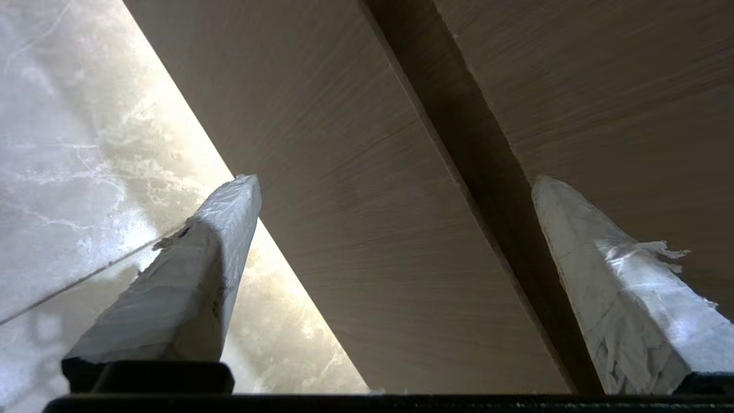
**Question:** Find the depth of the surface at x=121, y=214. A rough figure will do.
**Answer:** 17 inches

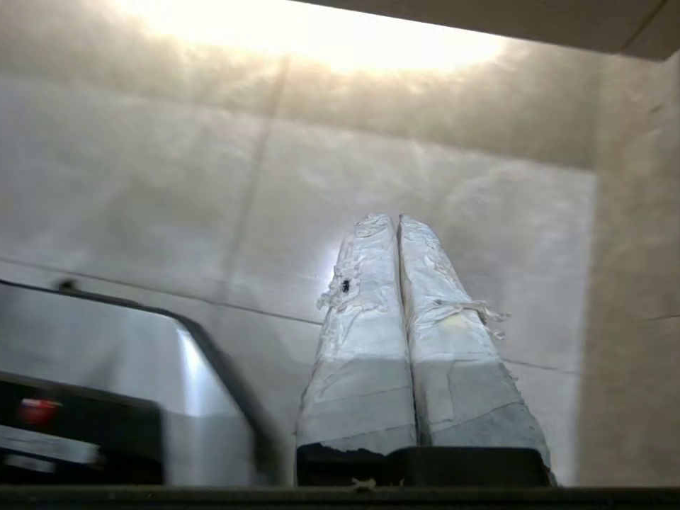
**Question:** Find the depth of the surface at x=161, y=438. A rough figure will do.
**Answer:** 17 inches

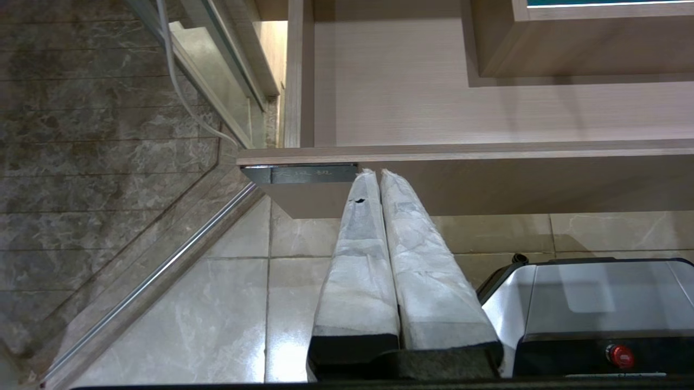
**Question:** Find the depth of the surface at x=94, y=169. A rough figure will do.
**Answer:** 28 inches

